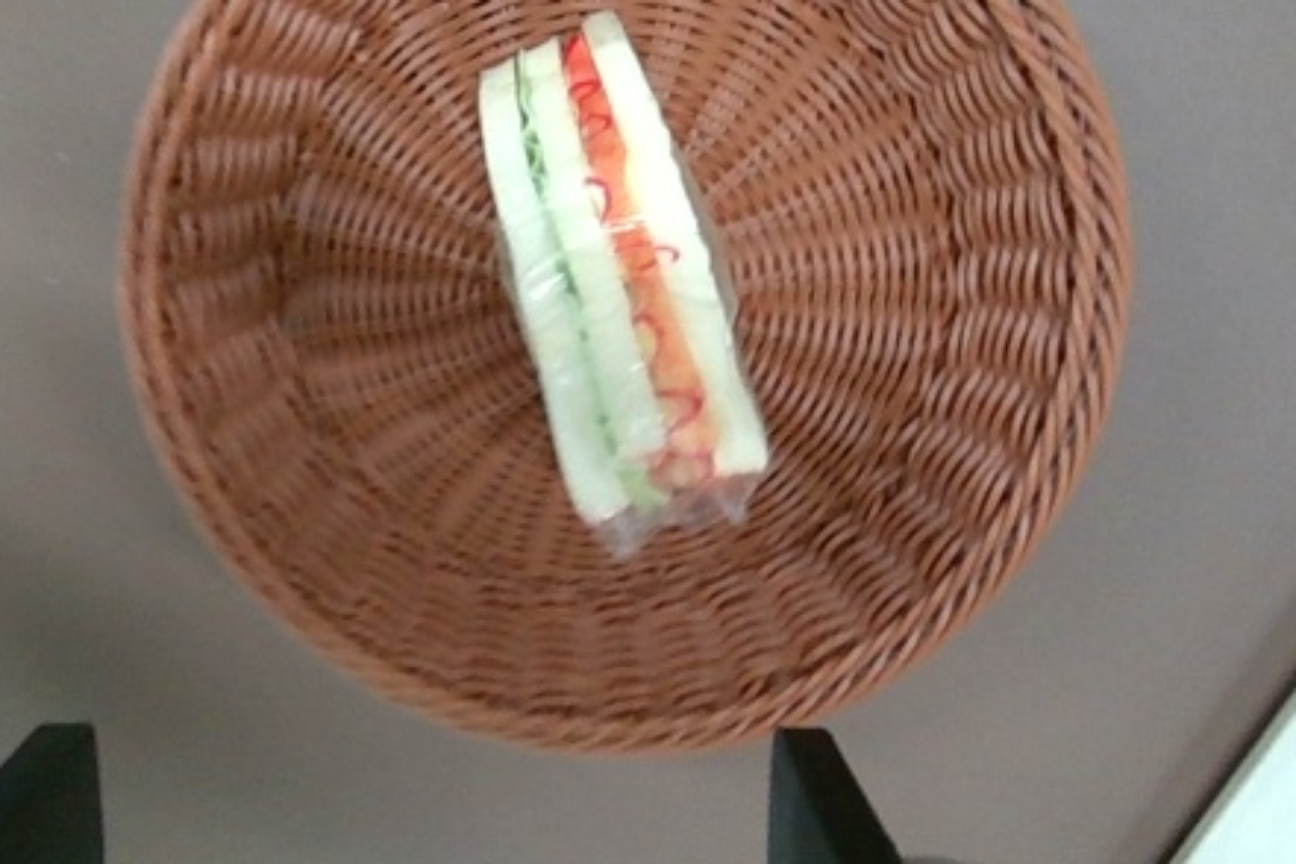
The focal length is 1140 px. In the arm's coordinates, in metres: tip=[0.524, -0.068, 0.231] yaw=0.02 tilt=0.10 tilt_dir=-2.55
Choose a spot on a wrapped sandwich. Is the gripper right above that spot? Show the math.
Wrapped sandwich: at (615, 274)
Going straight down, the gripper lands at: (545, 390)
Error right in the image ≈ 0.023 m
Error up in the image ≈ 0.050 m
Image right, in the arm's axes = (cos(yaw), sin(yaw)) = (cos(0.02), sin(0.02)) = (1.000, 0.020)
Image up, in the arm's axes = (-sin(yaw), cos(yaw)) = (-0.020, 1.000)
Move = error right * image right + error up * image up = 0.023 * (1.000, 0.020) + 0.050 * (-0.020, 1.000) = (0.022, 0.050) m
Target = tip + move = (0.524, -0.068) + (0.022, 0.050) = (0.546, -0.018) m
Distance to move = sqrt(0.022^2 + 0.050^2) = 0.055 m
Lined up (within 0.02 m)? 0.055 >= 0.02, so no
